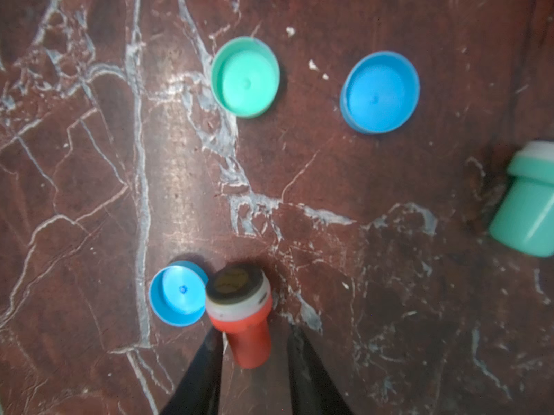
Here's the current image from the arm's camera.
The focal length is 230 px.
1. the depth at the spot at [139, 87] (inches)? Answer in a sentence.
The estimated depth of the spot at [139, 87] from the camera is 3.7 in.
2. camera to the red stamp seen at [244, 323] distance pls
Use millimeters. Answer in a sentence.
The distance between the lens and the red stamp seen at [244, 323] is 84 mm.
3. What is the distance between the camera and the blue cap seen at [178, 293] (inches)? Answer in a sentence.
Looking through the camera, the blue cap seen at [178, 293] is about 4.2 in away.
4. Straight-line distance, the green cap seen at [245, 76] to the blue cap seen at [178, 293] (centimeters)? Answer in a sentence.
The Euclidean distance from the green cap seen at [245, 76] to the blue cap seen at [178, 293] measures 9.5 cm.
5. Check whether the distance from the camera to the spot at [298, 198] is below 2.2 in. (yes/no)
no
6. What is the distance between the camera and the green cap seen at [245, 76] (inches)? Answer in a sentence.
Along the camera's viewing axis, the green cap seen at [245, 76] is 3.7 in out.
